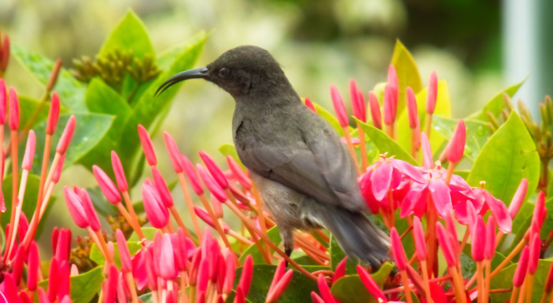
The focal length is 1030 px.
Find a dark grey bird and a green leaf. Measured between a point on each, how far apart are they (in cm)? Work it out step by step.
Dark grey bird: pixel (292, 153), depth ~ 42.9 cm
Green leaf: pixel (507, 161), depth ~ 36.6 cm
Difference in the image plane ~ 7.6 cm
Depth difference = 42.9 - 36.6 = 6.3 cm
Distance = sqrt(difference in the image plane**2 + depth difference**2) = sqrt(7.6**2 + 6.3**2) = 9.9 cm
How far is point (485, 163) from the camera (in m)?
0.367
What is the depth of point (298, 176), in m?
0.419
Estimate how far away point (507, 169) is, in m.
0.367
